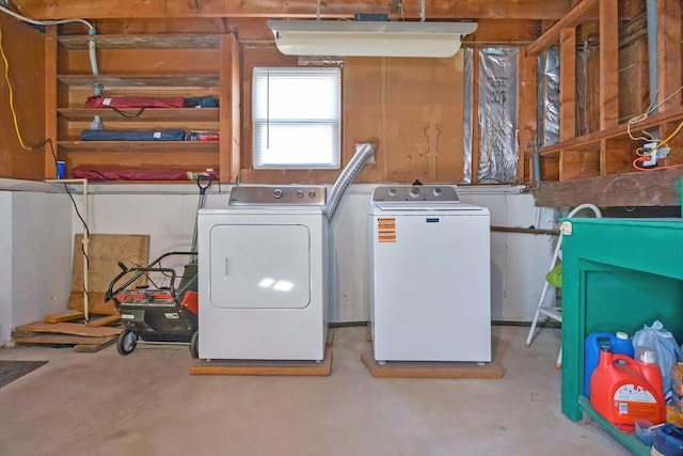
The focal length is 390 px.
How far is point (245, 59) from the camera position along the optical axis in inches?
131

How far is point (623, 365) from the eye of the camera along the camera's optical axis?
5.11 ft

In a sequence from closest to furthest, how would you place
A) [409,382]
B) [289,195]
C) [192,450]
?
[192,450], [409,382], [289,195]

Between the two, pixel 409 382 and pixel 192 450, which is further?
pixel 409 382

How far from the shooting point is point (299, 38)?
7.97 feet

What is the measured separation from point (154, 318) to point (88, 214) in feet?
4.48

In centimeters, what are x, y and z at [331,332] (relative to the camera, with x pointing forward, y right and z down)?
(305, -8, 82)

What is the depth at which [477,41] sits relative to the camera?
10.7 feet

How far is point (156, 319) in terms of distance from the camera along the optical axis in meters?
2.50

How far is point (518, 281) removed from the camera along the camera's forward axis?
3.27 meters

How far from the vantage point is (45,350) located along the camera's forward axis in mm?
2619

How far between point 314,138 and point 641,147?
229cm

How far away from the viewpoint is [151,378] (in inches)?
85.8

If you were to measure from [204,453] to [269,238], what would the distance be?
111 cm

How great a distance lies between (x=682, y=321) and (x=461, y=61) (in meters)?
2.45

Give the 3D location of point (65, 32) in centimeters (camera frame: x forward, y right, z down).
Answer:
(320, -228, -161)

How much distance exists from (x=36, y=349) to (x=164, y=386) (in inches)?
49.4

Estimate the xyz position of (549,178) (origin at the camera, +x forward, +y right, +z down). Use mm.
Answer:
(3088, 1653, -391)

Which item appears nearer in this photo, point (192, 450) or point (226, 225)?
point (192, 450)

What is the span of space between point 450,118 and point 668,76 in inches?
58.9

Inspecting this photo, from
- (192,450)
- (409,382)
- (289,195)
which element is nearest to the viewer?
(192,450)

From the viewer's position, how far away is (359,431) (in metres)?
1.65

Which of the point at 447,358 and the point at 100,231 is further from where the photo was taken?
the point at 100,231
